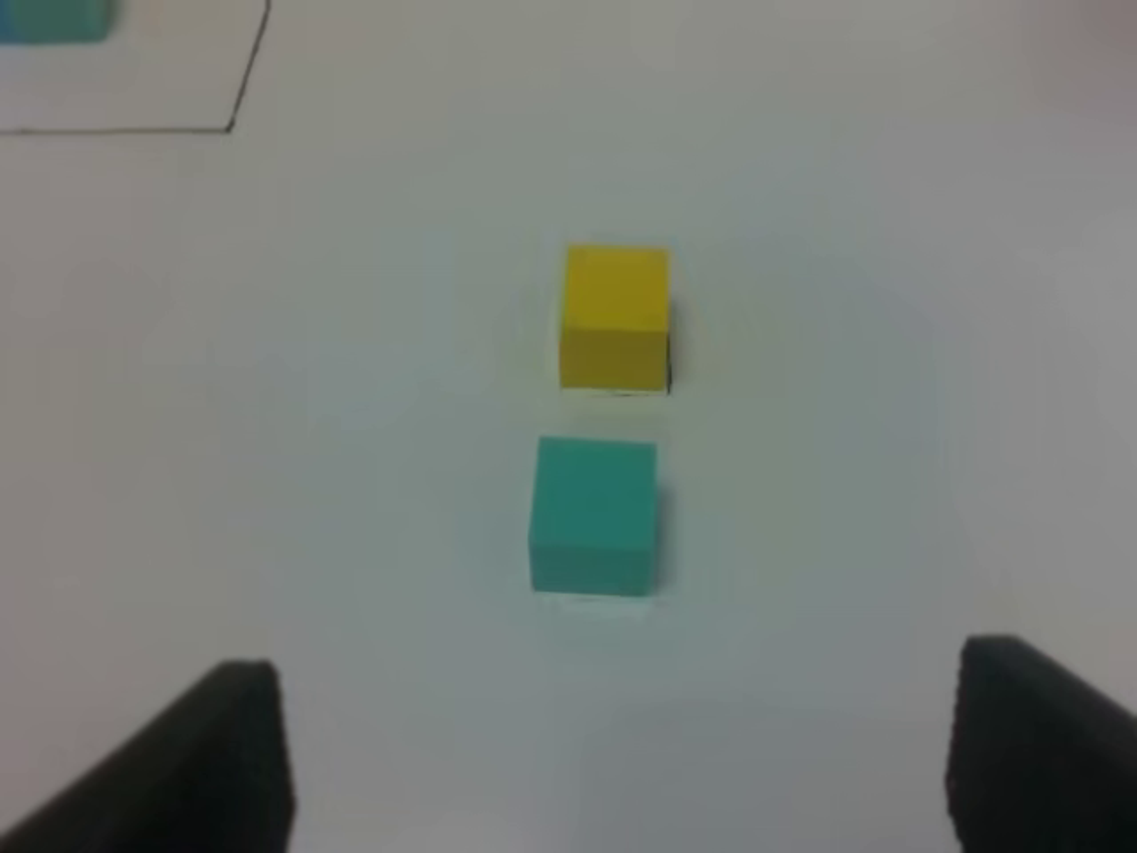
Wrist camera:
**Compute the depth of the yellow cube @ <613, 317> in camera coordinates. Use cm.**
approximately 39.9 centimetres

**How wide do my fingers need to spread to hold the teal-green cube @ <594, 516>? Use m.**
approximately 0.041 metres

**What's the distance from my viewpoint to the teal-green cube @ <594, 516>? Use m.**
approximately 0.353 metres

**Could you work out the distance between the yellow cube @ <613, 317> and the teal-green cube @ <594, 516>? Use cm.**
approximately 8.4 centimetres

